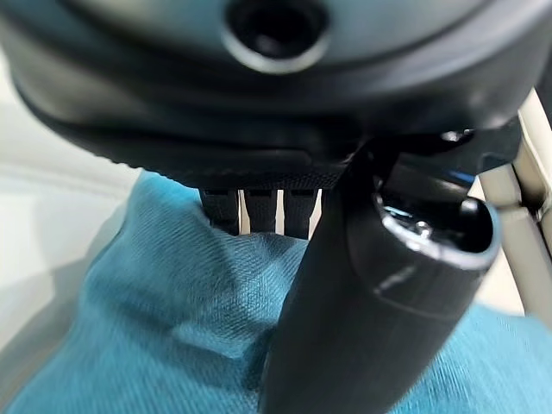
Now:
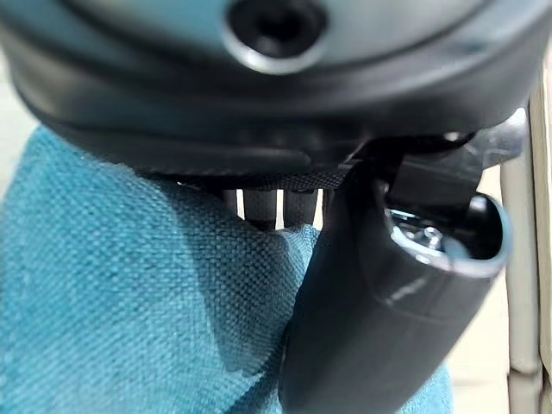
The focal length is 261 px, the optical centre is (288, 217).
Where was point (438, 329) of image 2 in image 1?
on the gripper
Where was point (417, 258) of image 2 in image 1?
moved
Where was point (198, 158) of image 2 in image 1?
on the gripper
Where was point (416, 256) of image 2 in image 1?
moved
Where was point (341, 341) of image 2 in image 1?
on the gripper
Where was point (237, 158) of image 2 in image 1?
on the gripper
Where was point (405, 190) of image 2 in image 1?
on the gripper
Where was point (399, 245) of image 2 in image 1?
moved
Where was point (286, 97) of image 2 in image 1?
on the gripper
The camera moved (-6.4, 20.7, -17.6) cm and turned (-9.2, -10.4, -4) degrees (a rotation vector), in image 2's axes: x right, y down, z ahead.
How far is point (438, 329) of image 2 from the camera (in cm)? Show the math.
In image 1: it moves with the camera, so can't triangulate
Estimated depth ≈ 6.3 cm
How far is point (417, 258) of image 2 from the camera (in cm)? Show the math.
In image 1: it moved, so can't triangulate
Estimated depth ≈ 5.5 cm
